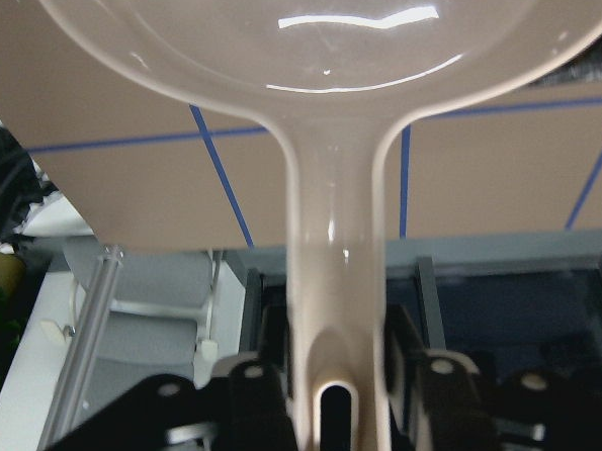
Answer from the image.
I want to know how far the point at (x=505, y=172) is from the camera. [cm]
~56.4 cm
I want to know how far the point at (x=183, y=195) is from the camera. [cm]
~60.9 cm
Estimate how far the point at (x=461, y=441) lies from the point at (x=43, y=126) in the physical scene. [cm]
~56.1 cm
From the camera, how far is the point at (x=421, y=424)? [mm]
~94 mm
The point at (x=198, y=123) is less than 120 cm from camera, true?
yes
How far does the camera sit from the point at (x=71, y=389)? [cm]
~70.2 cm
